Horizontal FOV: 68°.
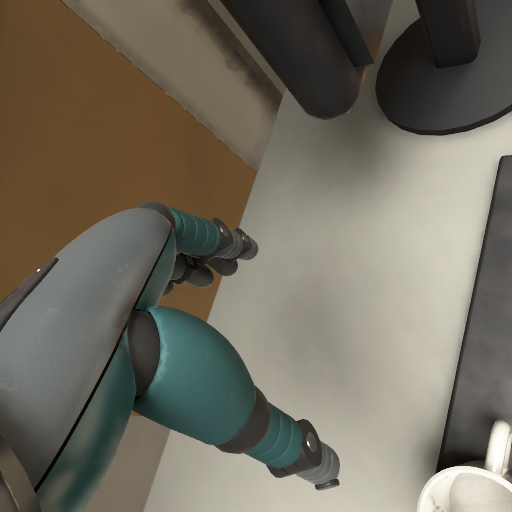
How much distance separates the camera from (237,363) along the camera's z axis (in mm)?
111

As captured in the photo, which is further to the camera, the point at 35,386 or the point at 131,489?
the point at 131,489

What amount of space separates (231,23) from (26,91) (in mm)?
733

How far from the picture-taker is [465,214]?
0.438 metres

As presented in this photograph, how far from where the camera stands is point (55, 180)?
85.1 centimetres

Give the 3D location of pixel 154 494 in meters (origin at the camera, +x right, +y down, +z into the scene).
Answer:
(-0.149, 0.351, 0.558)

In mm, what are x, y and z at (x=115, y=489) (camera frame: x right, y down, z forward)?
(-450, 747, 1213)

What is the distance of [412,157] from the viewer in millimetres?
501

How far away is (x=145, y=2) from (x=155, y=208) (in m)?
1.224

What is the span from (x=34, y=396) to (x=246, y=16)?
20.5cm

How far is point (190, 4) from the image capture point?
121.1cm

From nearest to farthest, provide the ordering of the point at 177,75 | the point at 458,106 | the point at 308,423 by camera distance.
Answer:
the point at 308,423 < the point at 458,106 < the point at 177,75

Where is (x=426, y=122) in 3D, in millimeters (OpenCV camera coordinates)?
(221, -173, 492)

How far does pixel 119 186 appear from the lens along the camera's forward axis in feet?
3.185

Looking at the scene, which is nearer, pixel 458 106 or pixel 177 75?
pixel 458 106

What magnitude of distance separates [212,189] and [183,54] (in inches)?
17.38

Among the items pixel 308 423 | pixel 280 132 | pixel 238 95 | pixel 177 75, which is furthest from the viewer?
pixel 238 95

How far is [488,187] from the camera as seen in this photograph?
0.433 metres

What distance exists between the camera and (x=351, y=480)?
41.2 cm

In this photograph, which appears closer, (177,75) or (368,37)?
(368,37)

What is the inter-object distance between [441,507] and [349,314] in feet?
0.702

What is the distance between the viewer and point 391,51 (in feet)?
1.856
